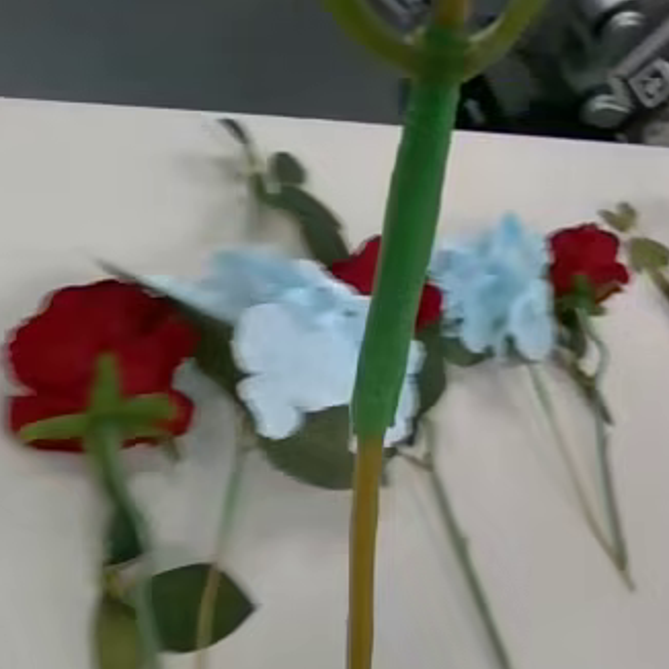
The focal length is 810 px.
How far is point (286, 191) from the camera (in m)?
0.580
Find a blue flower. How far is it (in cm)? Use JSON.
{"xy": [499, 290], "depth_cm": 56.6}
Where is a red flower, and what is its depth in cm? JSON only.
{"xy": [56, 358], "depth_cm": 35.5}
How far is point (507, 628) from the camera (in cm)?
51.9
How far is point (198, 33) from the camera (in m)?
1.970
